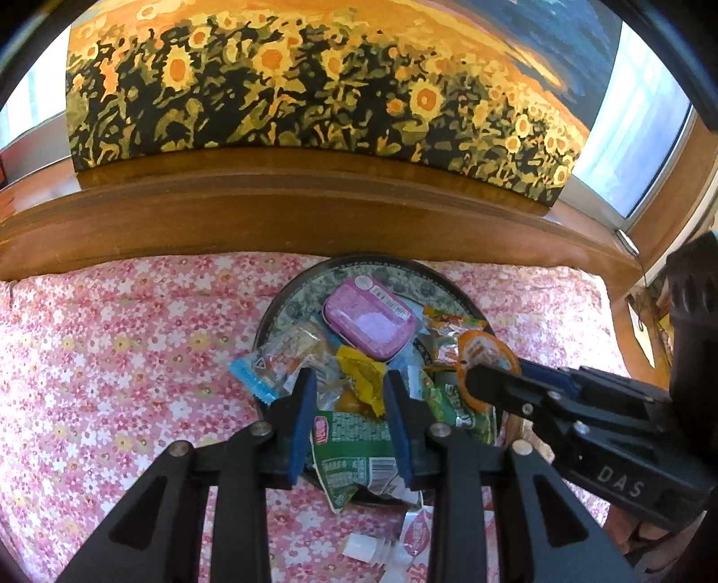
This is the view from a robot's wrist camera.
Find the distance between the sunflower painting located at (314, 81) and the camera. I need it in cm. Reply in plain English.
The sunflower painting located at (314, 81) is at a depth of 13.3 cm.

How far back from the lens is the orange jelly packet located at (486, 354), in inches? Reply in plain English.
The orange jelly packet located at (486, 354) sits 5.3 in from the camera.

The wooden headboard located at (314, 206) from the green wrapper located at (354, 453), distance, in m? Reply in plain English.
From the wooden headboard located at (314, 206) to the green wrapper located at (354, 453) it is 0.144 m.

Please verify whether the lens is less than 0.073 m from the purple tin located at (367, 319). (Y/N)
N

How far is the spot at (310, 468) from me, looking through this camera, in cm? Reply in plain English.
From the viewpoint of this photo, the spot at (310, 468) is 12.5 cm away.

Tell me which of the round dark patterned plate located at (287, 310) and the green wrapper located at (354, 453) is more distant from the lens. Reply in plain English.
Of the pair the round dark patterned plate located at (287, 310) and the green wrapper located at (354, 453), the one farther out is the round dark patterned plate.

